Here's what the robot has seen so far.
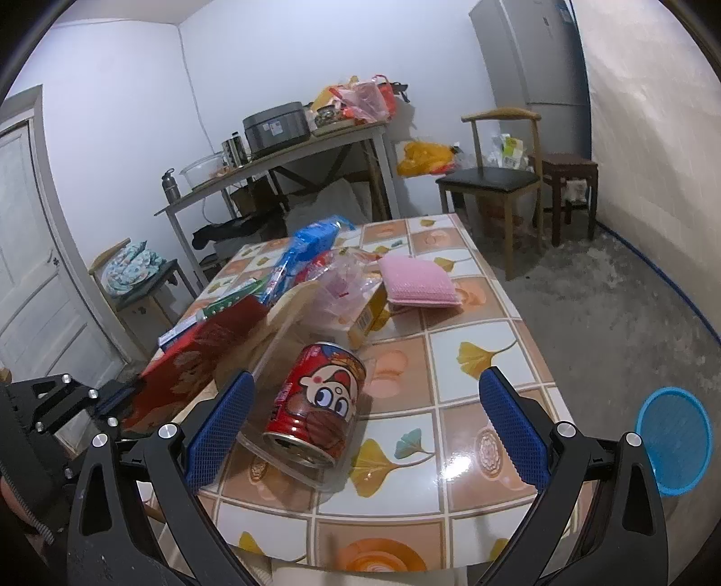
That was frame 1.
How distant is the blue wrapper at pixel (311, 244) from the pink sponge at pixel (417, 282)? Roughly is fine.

13 centimetres.

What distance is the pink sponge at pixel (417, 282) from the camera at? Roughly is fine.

30 centimetres.

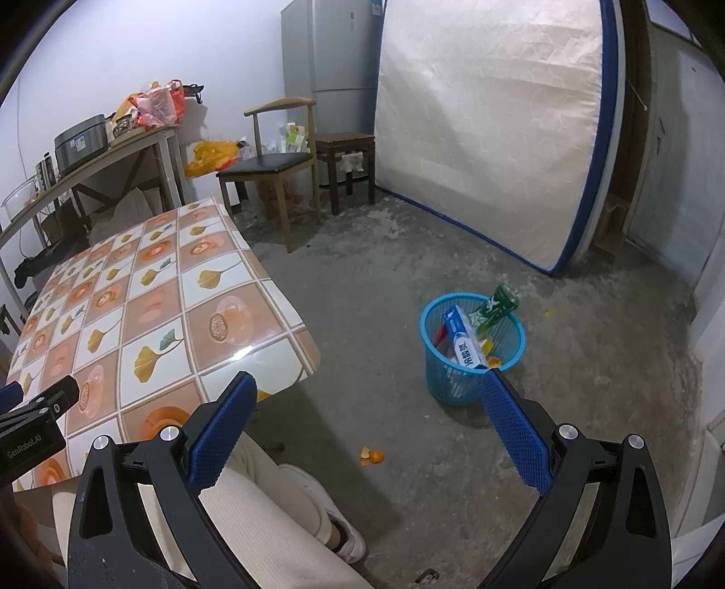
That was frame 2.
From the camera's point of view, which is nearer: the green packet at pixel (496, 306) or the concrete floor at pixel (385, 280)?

The green packet.

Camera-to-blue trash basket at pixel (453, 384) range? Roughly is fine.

58 centimetres.

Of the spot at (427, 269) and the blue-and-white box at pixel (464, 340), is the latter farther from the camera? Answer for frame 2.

No.

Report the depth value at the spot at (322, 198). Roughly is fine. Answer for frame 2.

159 centimetres.

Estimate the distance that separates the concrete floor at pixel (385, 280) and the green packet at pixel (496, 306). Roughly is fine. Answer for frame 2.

54 centimetres.

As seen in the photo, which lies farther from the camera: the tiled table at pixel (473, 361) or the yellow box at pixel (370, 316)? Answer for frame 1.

The yellow box.

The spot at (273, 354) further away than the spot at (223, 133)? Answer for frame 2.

No.

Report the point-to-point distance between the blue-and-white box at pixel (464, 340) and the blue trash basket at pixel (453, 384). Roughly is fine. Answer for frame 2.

10 centimetres.

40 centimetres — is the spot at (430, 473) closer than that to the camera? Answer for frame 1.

Yes.

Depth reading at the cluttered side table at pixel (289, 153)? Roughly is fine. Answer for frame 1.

89 centimetres.

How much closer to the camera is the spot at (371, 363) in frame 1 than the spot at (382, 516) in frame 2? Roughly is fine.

18 centimetres.

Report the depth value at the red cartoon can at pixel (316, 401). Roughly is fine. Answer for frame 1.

18 centimetres.

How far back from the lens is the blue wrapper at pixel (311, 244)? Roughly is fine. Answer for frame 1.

30 centimetres.

